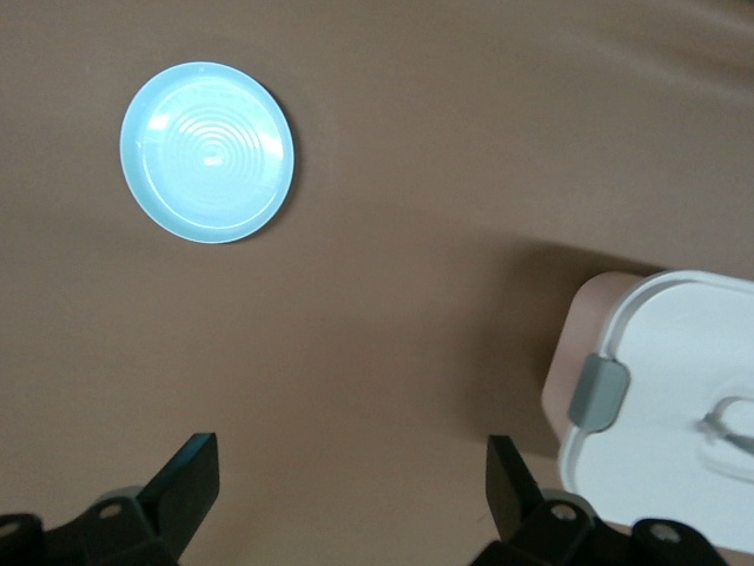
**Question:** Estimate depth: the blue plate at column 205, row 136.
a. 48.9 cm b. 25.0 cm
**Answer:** a. 48.9 cm

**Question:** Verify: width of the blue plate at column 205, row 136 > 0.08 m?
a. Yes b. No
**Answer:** a. Yes

